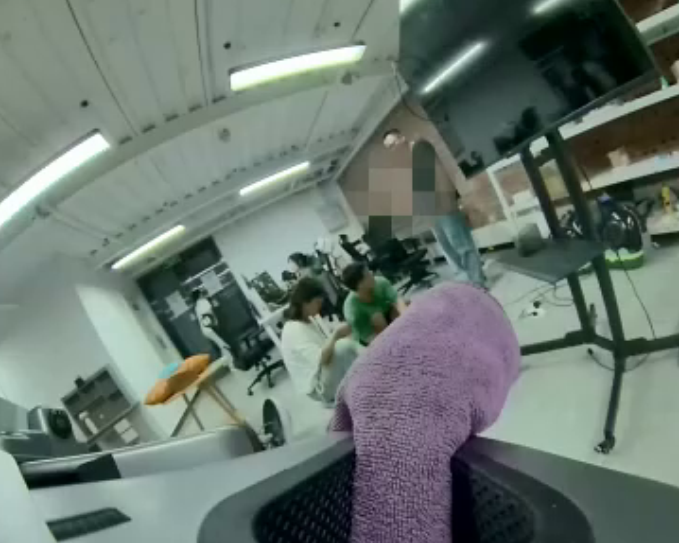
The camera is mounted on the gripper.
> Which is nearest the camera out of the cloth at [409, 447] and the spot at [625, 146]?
The cloth at [409, 447], I think.
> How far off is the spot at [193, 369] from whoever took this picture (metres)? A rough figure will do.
Somewhere near 2.0 m.
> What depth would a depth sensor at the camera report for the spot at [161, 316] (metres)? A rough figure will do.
I'd say 5.4 m.
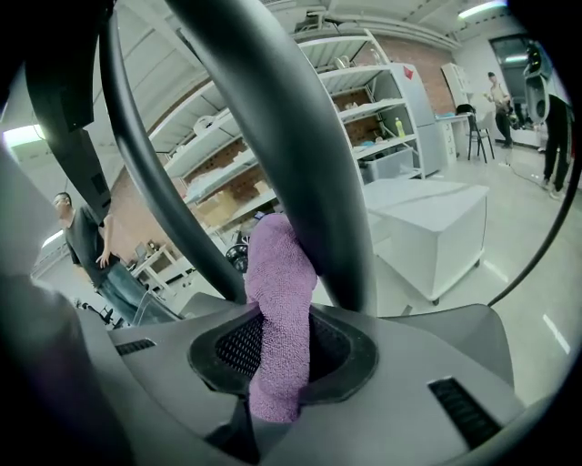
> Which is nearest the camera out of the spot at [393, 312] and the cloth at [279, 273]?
The cloth at [279, 273], I think.
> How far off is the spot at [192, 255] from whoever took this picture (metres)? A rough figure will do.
Somewhere near 0.2 m.
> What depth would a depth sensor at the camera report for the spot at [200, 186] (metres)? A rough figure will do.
I'd say 1.2 m.
